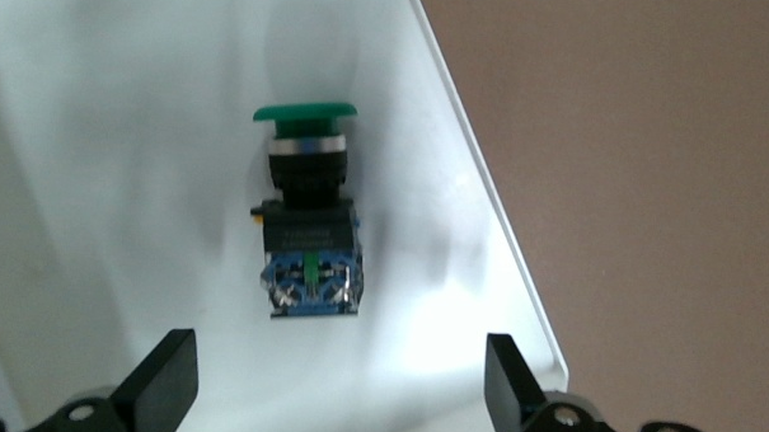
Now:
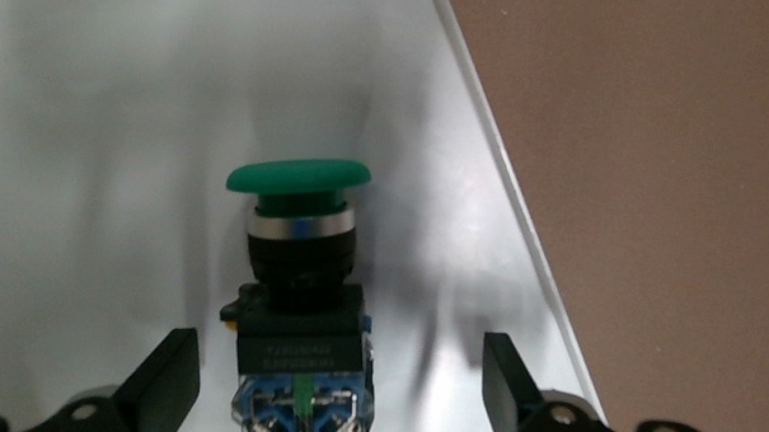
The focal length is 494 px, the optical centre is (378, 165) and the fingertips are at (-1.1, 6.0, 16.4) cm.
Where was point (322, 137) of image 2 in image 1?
[321, 89]
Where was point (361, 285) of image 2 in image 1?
[353, 199]
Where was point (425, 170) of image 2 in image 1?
[400, 114]
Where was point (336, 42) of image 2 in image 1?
[328, 18]
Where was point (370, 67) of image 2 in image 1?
[356, 36]
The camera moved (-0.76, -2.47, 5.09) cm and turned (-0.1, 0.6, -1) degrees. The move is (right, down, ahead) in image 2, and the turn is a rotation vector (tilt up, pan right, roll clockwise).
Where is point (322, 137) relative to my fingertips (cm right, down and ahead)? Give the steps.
Match in image 1: (321, 89)
Lens distortion: small
Corrected for the turn = (321, 89) rotated by (0.1, -0.6, 1) degrees = (317, 87)
Parallax in y = 87 - 137 = -50 px
Pixels from centre = 87 - 165 = -78 px
Depth = (focal length · move down - pixels from centre · move ahead) / parallax = (494 · (-2.47) - (-78) · 5.09) / (-50) = (-1220.18 - (-397.02)) / (-50) = -823.16 / (-50) = 16.5 cm
Right of the camera = (x - centre x) · depth / focal length = (322 - 378) · 16.5 / 494 = -1.9 cm
Down from the camera = (y - centre y) · depth / focal length = (137 - 165) · 16.5 / 494 = -0.9 cm
Offset = (right, down, depth) - fingertips = (-1.9, -0.9, 16.5) - (-1.1, 6.0, 16.4) = (-0.8, -6.9, 0.1) cm
Is that point where the fingertips would close? no
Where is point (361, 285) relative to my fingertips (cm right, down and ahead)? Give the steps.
Match in image 1: (353, 199)
Lens distortion: small
Corrected for the turn = (353, 199) rotated by (0.1, -0.6, 1) degrees = (347, 198)
Parallax in y = 198 - 285 = -87 px
Pixels from centre = 198 - 165 = 33 px
Depth = (focal length · move down - pixels from centre · move ahead) / parallax = (494 · (-2.47) - 33 · 5.09) / (-87) = (-1220.18 - 167.97) / (-87) = -1388.15 / (-87) = 16.0 cm
Right of the camera = (x - centre x) · depth / focal length = (361 - 378) · 16.0 / 494 = -0.6 cm
Down from the camera = (y - centre y) · depth / focal length = (285 - 165) · 16.0 / 494 = 3.9 cm
Offset = (right, down, depth) - fingertips = (-0.6, 3.9, 16.0) - (-1.1, 6.0, 16.4) = (0.5, -2.1, -0.4) cm
Is that point where the fingertips would close? no
